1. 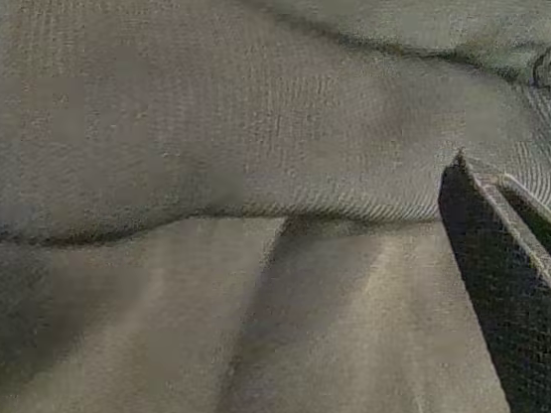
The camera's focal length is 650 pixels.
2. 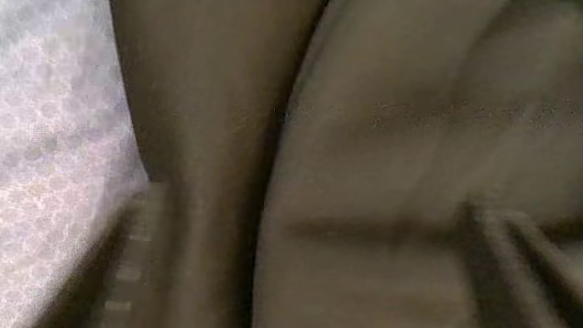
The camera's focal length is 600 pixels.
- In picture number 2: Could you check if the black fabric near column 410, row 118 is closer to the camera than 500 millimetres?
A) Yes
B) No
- A) Yes
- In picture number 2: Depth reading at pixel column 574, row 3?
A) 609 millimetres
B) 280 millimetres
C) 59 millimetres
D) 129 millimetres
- B) 280 millimetres
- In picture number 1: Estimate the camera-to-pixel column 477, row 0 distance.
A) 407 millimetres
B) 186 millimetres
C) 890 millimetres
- B) 186 millimetres
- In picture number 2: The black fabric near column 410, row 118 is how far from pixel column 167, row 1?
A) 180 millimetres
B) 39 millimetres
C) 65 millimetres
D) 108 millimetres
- D) 108 millimetres
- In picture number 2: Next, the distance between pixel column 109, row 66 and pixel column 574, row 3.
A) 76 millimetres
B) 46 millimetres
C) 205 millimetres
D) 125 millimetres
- C) 205 millimetres
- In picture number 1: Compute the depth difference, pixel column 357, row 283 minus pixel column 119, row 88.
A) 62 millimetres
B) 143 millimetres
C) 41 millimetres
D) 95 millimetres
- C) 41 millimetres
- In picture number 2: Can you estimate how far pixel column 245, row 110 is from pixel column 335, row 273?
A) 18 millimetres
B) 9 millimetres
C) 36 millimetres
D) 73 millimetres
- D) 73 millimetres
